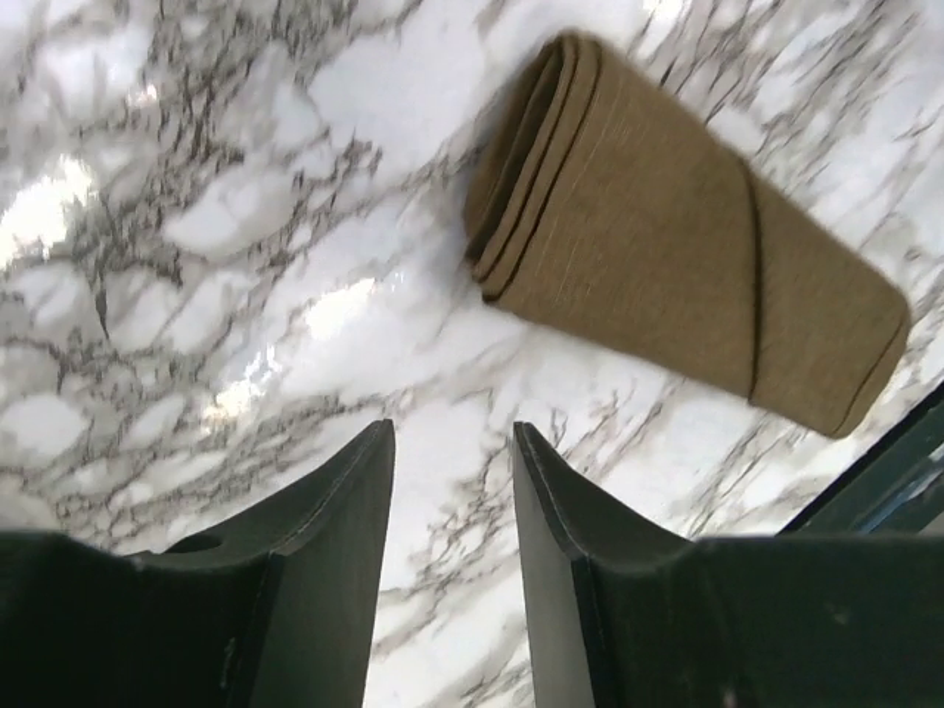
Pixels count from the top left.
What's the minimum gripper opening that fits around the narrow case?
Somewhere near 8.5 centimetres.
